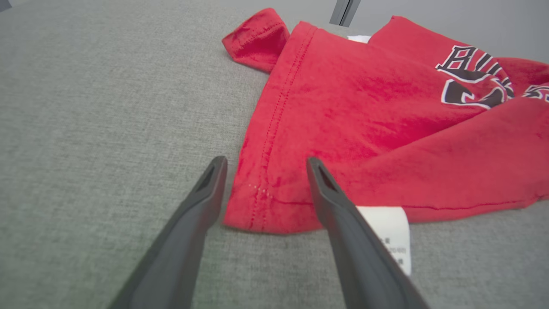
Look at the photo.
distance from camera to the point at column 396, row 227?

104 mm

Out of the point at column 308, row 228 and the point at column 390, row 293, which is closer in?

the point at column 390, row 293

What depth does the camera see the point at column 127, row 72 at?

149 mm

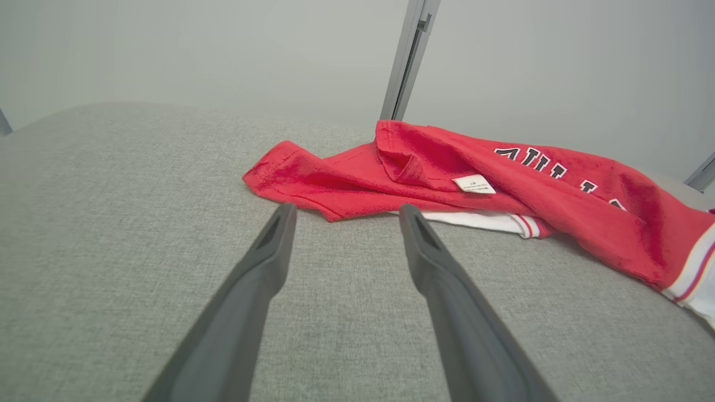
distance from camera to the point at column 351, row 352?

144 mm

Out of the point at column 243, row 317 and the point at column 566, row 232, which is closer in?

the point at column 243, row 317

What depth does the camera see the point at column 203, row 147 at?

269 mm

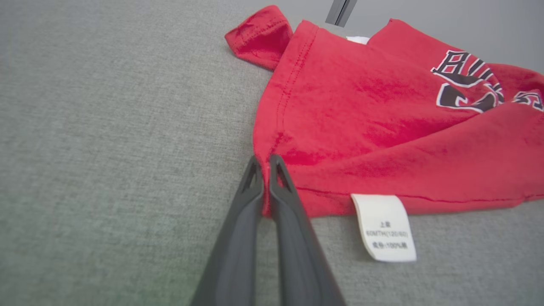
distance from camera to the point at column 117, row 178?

98 mm

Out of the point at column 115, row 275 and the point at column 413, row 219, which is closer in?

the point at column 115, row 275

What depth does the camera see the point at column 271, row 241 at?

96 mm

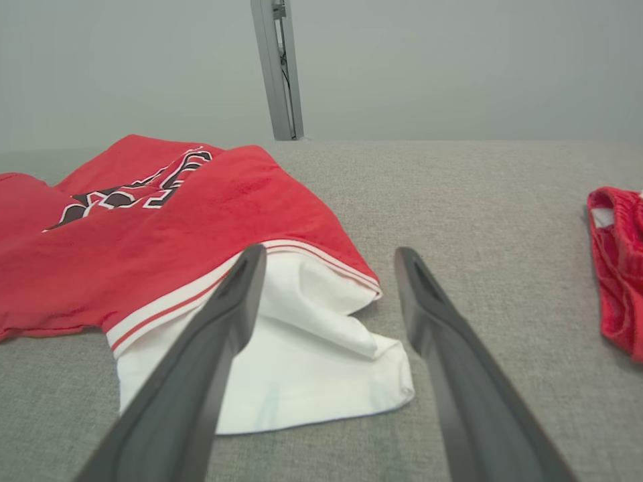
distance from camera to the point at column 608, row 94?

544 mm

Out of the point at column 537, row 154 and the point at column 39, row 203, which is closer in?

the point at column 39, row 203

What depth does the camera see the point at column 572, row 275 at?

188 mm

